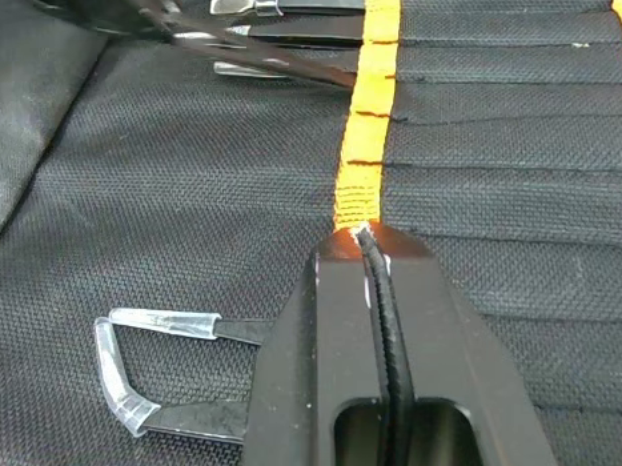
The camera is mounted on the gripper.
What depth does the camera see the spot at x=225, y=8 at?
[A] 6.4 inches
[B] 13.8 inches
[A] 6.4 inches
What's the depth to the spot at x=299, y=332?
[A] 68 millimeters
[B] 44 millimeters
[A] 68 millimeters
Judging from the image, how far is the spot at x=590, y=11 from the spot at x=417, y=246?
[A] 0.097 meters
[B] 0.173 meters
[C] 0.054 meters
[A] 0.097 meters
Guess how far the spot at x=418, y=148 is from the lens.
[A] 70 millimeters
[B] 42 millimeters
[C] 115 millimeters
[C] 115 millimeters
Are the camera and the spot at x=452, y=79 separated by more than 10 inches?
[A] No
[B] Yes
[A] No
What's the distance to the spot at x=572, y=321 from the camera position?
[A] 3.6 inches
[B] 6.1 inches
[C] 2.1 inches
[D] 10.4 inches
[A] 3.6 inches
